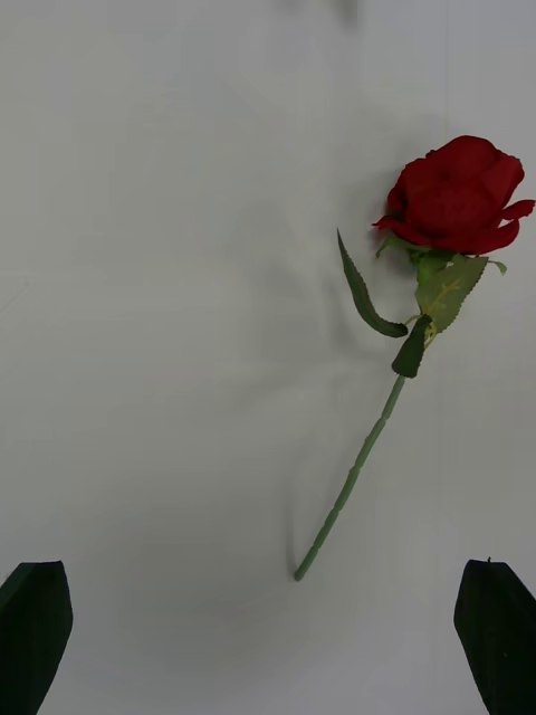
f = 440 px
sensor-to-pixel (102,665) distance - 25.3 centimetres
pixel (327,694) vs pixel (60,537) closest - pixel (60,537)
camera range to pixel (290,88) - 27.0 centimetres
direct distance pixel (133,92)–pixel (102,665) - 32.6 centimetres
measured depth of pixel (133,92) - 23.6 centimetres
